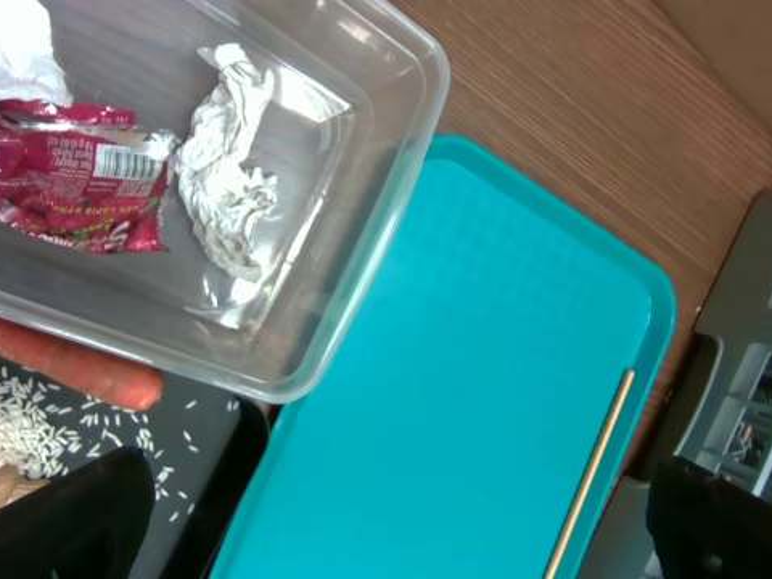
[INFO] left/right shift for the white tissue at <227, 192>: Left: 94 millimetres.
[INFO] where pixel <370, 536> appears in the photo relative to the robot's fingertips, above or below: Below.
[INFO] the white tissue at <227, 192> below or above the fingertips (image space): Above.
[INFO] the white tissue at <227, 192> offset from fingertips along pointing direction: 207 millimetres.
